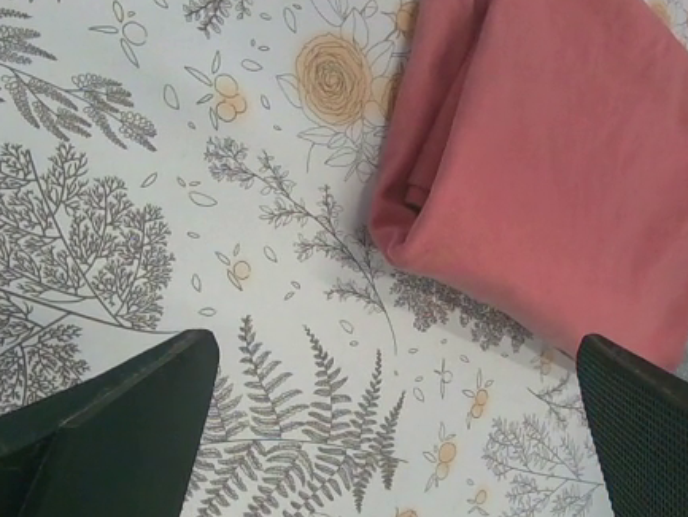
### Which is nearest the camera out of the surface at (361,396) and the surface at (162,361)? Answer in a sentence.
The closer one is the surface at (162,361).

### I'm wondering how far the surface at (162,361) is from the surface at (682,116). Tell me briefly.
Around 38.2 cm.

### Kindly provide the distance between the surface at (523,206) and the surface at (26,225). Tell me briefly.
Approximately 20.5 cm.

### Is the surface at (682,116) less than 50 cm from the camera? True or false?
True.

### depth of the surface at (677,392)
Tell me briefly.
Depth: 9.8 cm.

